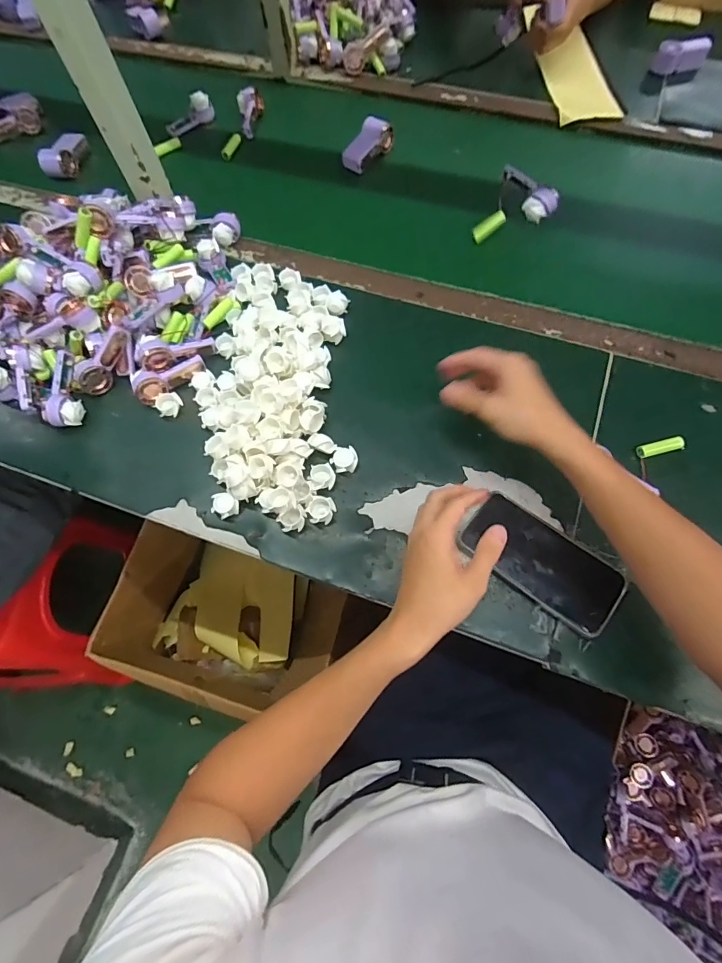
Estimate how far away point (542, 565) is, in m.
0.477
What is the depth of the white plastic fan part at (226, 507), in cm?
51.6
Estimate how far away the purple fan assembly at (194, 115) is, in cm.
78.1
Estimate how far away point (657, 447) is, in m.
0.518
